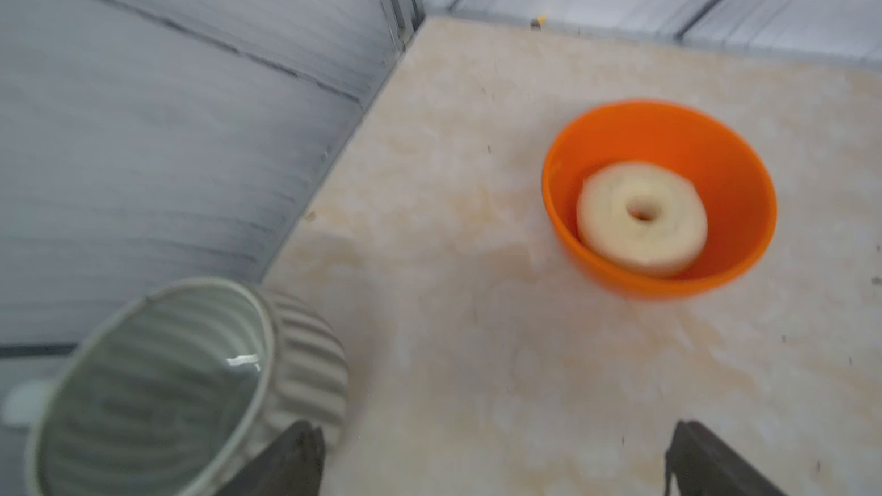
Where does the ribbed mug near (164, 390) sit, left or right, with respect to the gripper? left
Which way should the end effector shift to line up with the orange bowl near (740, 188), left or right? right
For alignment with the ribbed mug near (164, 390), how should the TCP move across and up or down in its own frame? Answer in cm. left: 14.3 / down: 5.2
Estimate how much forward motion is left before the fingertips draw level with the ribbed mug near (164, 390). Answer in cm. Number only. 5.7
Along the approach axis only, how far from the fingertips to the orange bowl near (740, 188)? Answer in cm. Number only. 11.8
